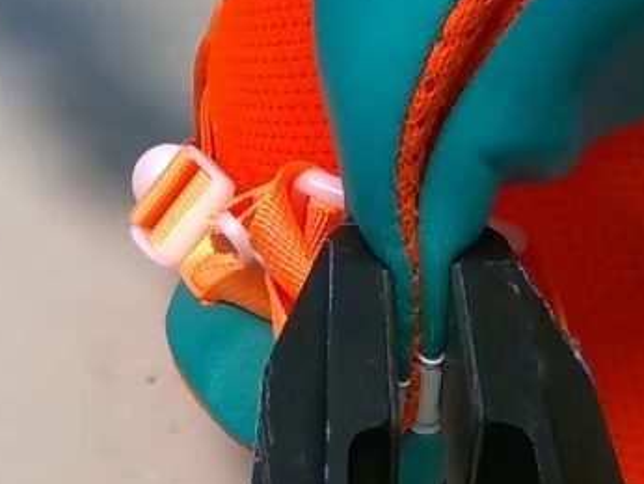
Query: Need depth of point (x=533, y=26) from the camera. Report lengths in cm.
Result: about 8.3cm
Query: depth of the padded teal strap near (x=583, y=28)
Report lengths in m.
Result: about 0.081m
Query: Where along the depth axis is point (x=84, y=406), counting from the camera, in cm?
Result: about 24.1cm
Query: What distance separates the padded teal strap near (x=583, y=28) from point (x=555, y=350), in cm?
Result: about 3.8cm
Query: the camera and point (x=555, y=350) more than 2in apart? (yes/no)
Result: yes
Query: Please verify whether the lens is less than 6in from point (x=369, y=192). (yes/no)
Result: yes
